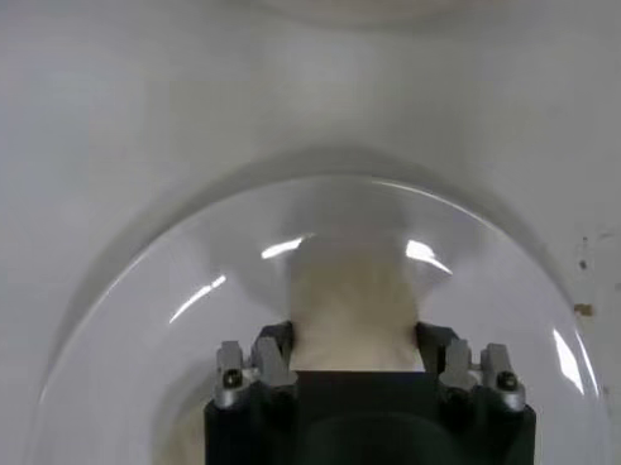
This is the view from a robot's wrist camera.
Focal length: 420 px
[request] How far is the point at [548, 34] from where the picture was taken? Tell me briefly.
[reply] In camera coordinates, the point at [548, 34] has a depth of 26.7 centimeters.
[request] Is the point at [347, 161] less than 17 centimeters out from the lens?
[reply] No
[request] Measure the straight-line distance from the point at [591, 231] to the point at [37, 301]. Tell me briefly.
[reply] The point at [37, 301] lies at a distance from the point at [591, 231] of about 34.4 centimeters.
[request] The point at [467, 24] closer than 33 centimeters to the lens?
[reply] Yes
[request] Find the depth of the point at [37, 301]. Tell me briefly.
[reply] The range from the camera to the point at [37, 301] is 23.7 centimeters.
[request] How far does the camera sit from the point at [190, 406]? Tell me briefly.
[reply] From where the picture was taken, the point at [190, 406] is about 23.6 centimeters away.
